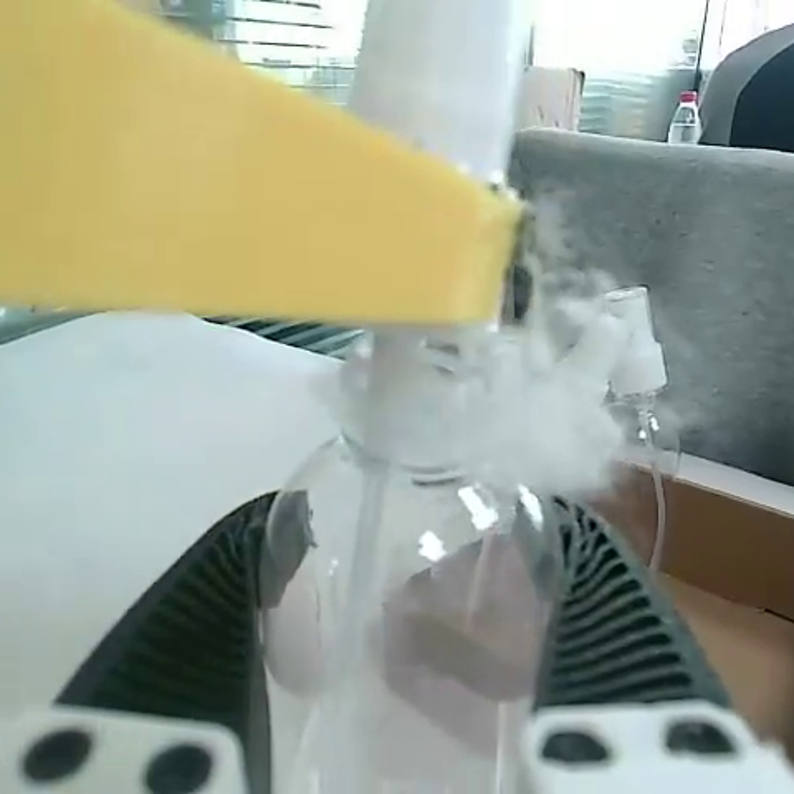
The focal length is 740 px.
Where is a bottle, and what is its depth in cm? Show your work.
Position in the image: (406, 629)
Opposite edges: (262, 566), (561, 566)
Span in the image = 561 - 262 = 299 px
Physical span ≈ 4.2 cm
Distance = focal length · physical span / span in the image = 740 · 4.2 / 299 = 10.4 cm
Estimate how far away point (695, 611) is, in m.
0.341
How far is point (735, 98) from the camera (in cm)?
74.2
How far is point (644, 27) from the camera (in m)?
1.654
